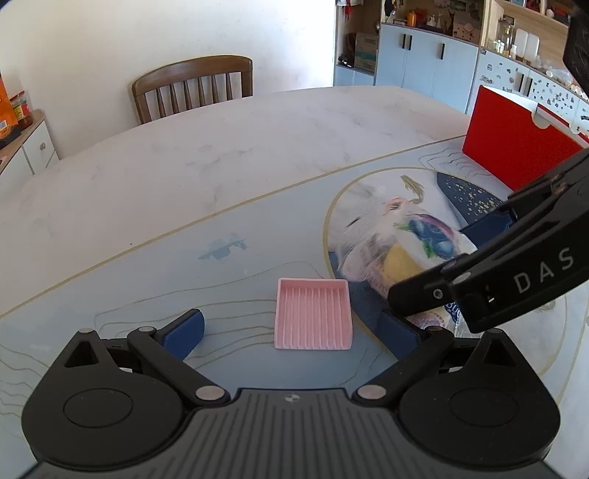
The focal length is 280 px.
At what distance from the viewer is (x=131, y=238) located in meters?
0.202

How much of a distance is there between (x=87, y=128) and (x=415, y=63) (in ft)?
7.697

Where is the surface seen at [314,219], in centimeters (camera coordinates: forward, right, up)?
(21.7, 1.9, 2.1)

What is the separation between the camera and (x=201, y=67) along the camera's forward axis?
804mm

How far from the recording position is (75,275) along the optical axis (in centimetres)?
17.3

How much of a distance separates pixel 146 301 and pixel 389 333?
0.485 feet

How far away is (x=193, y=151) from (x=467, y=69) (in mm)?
2159

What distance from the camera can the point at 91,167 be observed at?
298 millimetres

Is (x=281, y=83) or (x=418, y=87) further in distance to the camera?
(x=418, y=87)

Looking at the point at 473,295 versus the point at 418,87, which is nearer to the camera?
the point at 473,295

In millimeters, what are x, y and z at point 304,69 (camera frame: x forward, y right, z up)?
(1087, 60, 815)

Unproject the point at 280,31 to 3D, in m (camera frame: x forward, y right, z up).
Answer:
(0.904, -0.046, 0.901)

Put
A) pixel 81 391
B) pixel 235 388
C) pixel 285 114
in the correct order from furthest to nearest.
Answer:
pixel 285 114, pixel 235 388, pixel 81 391

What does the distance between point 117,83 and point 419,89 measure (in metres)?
2.203

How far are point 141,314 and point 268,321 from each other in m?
0.083

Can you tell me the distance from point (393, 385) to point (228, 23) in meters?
1.177

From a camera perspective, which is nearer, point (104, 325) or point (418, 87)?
point (104, 325)

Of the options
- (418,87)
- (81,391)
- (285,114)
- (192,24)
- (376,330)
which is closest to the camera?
(81,391)

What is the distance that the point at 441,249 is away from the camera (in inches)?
4.94

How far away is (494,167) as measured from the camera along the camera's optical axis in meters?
0.280

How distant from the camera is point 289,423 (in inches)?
1.86

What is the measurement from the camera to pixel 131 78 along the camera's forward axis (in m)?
0.738

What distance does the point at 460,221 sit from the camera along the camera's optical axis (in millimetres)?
219
